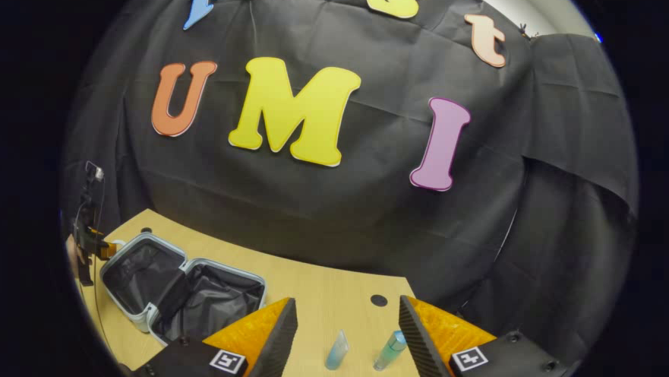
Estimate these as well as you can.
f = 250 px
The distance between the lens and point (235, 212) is 79 centimeters.
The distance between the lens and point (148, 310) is 35 centimeters.
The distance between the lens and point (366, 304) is 65 centimeters.
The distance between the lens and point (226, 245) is 78 centimeters.
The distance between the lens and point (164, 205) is 81 centimeters.
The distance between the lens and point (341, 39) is 67 centimeters.
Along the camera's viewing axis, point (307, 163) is 75 centimeters out.
